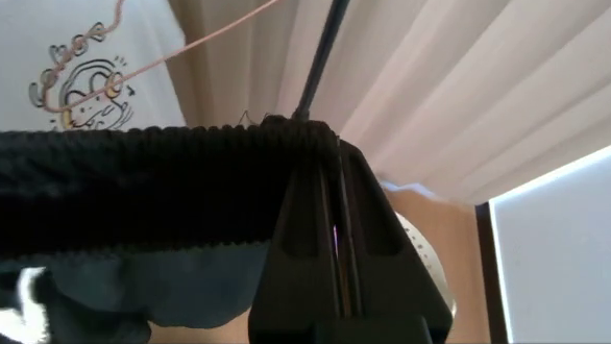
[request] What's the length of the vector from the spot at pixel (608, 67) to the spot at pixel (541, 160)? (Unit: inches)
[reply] Roughly 18.8 in
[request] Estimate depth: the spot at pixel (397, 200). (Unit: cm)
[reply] Roughly 156.7 cm
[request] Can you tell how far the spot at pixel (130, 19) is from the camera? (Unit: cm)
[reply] Roughly 60.3 cm
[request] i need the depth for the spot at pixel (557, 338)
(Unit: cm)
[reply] Roughly 112.2 cm
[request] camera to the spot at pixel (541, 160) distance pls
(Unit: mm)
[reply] Roughly 1206 mm
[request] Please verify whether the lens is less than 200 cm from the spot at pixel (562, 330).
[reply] Yes
